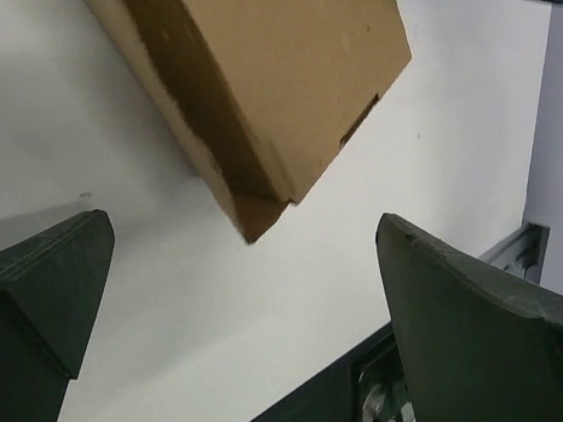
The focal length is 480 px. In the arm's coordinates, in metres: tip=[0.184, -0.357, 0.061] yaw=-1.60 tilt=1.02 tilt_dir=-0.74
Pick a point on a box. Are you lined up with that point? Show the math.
Box: pixel (264, 47)
Spot straight below the gripper: (149, 191)
Offset right in the picture ≈ 0.008 m
Offset up in the picture ≈ 0.053 m
Picture right, in the arm's axes = (cos(yaw), sin(yaw)) = (cos(-1.60), sin(-1.60)) = (-0.029, -1.000)
Picture up, in the arm's axes = (-sin(yaw), cos(yaw)) = (1.000, -0.029)
Move = offset right · picture right + offset up · picture up = 0.008 · (-0.029, -1.000) + 0.053 · (1.000, -0.029) = (0.053, -0.010) m
New position = tip + move = (0.184, -0.357) + (0.053, -0.010) = (0.237, -0.367) m
Length of the move = √(0.053² + (-0.010)²) = 0.054 m
Lined up (within 0.02 m)? 0.054 ≥ 0.02, so no
